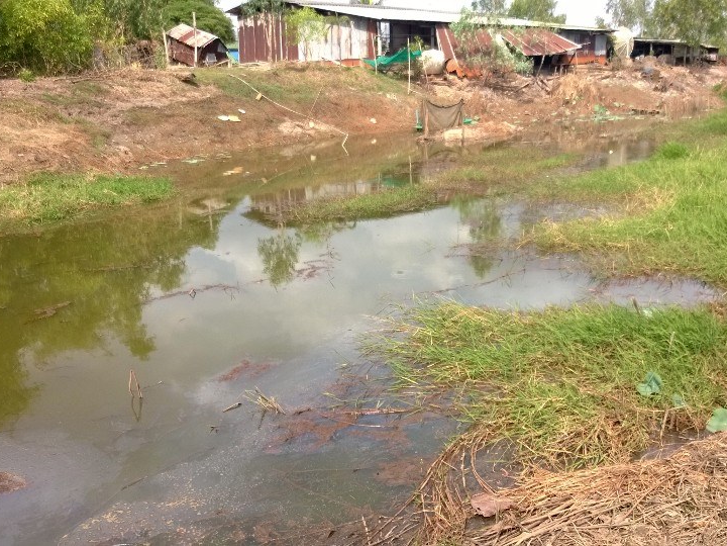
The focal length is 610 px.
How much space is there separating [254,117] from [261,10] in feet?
40.7

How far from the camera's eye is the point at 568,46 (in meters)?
34.1

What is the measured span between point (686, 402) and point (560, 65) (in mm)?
34921

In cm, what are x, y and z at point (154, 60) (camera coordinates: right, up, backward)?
(-786, 804, -2336)

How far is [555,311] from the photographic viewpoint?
582 cm

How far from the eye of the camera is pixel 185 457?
14.4ft

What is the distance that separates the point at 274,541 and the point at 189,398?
1919 mm

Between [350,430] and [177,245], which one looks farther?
[177,245]

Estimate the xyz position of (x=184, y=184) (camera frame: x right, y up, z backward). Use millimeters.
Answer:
(-4020, 1988, -13865)

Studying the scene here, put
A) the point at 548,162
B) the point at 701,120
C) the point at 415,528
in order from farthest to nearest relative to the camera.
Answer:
the point at 701,120 > the point at 548,162 > the point at 415,528

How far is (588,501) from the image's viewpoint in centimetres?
326

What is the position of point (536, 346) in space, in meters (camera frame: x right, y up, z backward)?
(1.46, -0.62, -5.06)

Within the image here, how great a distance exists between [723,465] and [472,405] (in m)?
1.71

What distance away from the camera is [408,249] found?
8714mm

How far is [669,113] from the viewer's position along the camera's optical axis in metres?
27.6

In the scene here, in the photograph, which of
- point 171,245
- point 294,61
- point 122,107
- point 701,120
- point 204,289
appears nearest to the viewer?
point 204,289

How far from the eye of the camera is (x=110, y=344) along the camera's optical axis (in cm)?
627

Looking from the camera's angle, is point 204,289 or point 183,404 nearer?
point 183,404

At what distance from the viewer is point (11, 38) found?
16.3 m

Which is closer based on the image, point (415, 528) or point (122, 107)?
point (415, 528)

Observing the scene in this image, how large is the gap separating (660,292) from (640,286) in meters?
0.24

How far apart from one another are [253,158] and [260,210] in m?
6.39

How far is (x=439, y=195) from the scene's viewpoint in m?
12.1
